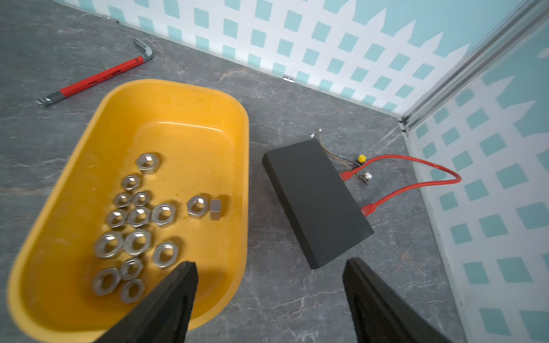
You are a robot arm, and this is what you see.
- Need to know the nearer one: pixel <308, 189> or pixel <61, 181>.
- pixel <61, 181>
- How far does the camera sit from pixel <475, 229>? Round it.
- about 34 cm
- Find the distance between pixel <92, 168> and the camera. Round it.
- about 20 cm
- For this image, determine the depth of pixel <173, 190>. Round it.
- about 25 cm
- Say whether pixel <127, 201> is located less than 11 cm from the camera that shot this. True or false?
- false
- depth from camera for pixel <336, 248>
Round it.
- about 24 cm
